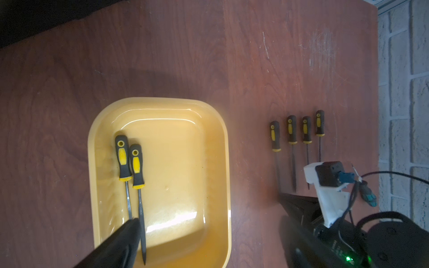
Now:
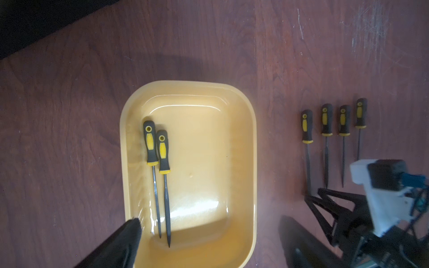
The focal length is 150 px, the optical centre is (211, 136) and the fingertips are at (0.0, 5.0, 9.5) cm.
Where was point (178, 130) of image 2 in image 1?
[152, 143]
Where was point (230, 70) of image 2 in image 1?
[204, 85]
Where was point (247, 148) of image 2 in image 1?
[220, 159]
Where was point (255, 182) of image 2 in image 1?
[229, 190]
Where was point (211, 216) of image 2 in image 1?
[188, 228]
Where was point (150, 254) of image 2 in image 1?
out of view
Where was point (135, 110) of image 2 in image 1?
[107, 125]
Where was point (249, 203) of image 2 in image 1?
[224, 211]
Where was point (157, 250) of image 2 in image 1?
out of view
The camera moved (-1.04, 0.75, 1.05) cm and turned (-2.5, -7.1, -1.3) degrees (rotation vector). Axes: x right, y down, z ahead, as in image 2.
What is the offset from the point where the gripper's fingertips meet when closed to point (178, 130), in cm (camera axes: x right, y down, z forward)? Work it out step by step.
Match in image 1: (152, 143)
Lens distortion: small
With the camera's turn undone = (152, 143) rotated by (2.5, 7.1, 1.3) degrees = (173, 135)
Shift in x = 173 − 178 = -5 px, too small to triangulate
Depth by eye ≈ 23.9 cm
Right of the camera = (x − centre x) × depth / focal length = (178 − 211) × 23.9 / 150 = -5.3 cm
Down from the camera = (y − centre y) × depth / focal length = (130 − 136) × 23.9 / 150 = -1.0 cm
From the fingertips = (right, down, depth) − fingertips = (-5.3, -1.0, 23.9) − (0.0, 5.0, 9.5) = (-5.3, -6.0, 14.4) cm
If I closed now, would that point be between the fingertips? no
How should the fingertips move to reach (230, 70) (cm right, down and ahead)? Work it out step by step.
Match in image 1: (204, 85)
Lens distortion: small
With the camera's turn undone = (204, 85) rotated by (2.5, 7.1, 1.3) degrees = (224, 78)
Shift in y = 78 − 70 = 8 px, too small to triangulate
Depth by eye ≈ 25.9 cm
Right of the camera ≈ 3.3 cm
Down from the camera ≈ -10.7 cm
From the fingertips = (right, down, depth) − fingertips = (3.3, -10.7, 25.9) − (0.0, 5.0, 9.5) = (3.3, -15.7, 16.4) cm
If I closed now, would that point be between the fingertips? no
